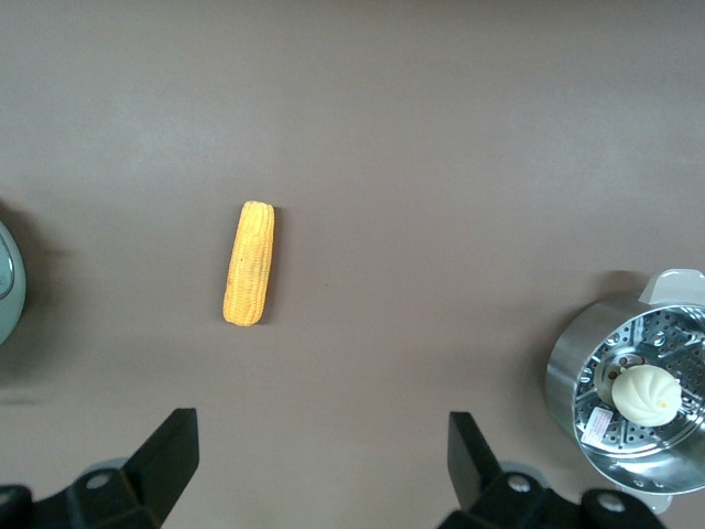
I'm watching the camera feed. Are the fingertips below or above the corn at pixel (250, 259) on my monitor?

below

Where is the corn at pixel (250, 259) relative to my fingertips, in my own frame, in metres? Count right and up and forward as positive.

-0.111, +0.027, +0.352

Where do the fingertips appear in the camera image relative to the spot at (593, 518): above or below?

above

